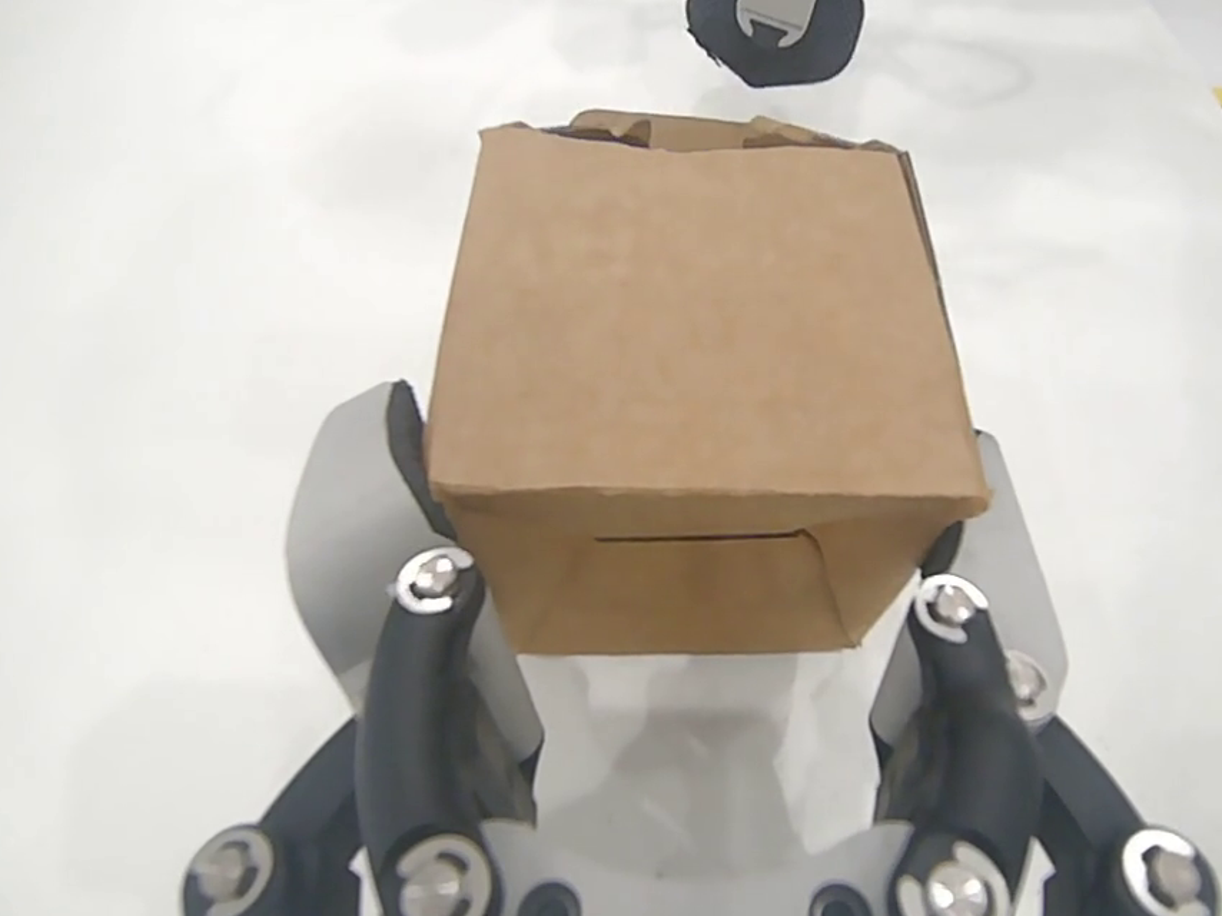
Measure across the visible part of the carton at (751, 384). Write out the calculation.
Actual size: about 7.9 cm
Edges: (432, 384), (963, 384)
Apparent size = 963 - 432 = 531 px
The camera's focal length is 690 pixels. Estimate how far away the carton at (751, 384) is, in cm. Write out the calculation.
Distance from the camera = focal length * actual size / apparent size = 690 * 7.9 / 531 = 10.3 cm
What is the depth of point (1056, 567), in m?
0.18
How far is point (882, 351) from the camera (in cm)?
10.7
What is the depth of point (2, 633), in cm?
14.9
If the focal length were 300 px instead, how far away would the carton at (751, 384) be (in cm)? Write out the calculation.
Distance from the camera = focal length * actual size / apparent size = 300 * 7.9 / 531 = 4.5 cm
